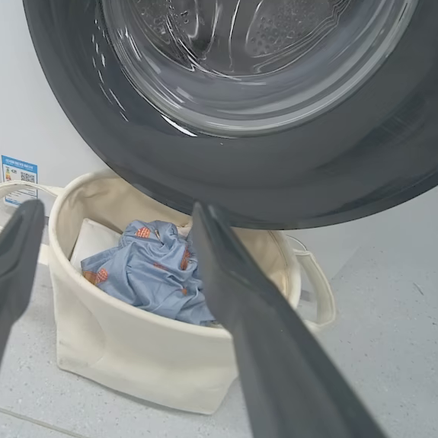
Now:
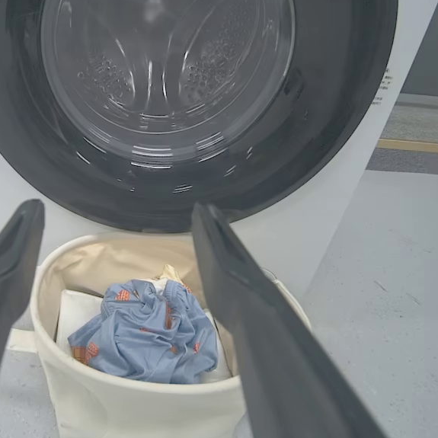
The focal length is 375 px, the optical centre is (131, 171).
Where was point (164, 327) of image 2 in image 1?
[178, 268]
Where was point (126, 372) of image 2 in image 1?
[131, 301]
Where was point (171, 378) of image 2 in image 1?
[176, 316]
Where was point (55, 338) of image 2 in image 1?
[70, 258]
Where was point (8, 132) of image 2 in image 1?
[56, 41]
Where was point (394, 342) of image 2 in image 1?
[418, 346]
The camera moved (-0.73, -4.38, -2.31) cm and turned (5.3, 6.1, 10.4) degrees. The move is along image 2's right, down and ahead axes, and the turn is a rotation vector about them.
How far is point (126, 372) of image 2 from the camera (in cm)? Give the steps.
Same point in image 1: (131, 301)
Lens distortion: small
Corrected for the turn = (131, 301) rotated by (-5.3, -6.1, -10.4) degrees = (118, 343)
Parallax in y = 343 - 372 = -29 px
Pixels from centre = 343 - 171 = 172 px
Depth = (focal length · move down - pixels from centre · move ahead) / parallax = (375 · (-4.38) - 172 · (-2.31)) / (-29) = (-1642.5 - (-397.32)) / (-29) = -1245.18 / (-29) = 42.9 cm
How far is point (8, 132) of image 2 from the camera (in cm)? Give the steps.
Same point in image 1: (56, 41)
Lens distortion: small
Corrected for the turn = (56, 41) rotated by (-5.3, -6.1, -10.4) degrees = (-3, 94)
Parallax in y = 94 - 132 = -38 px
Pixels from centre = 94 - 171 = -77 px
Depth = (focal length · move down - pixels from centre · move ahead) / parallax = (375 · (-4.38) - (-77) · (-2.31)) / (-38) = (-1642.5 - 177.87) / (-38) = -1820.37 / (-38) = 47.9 cm
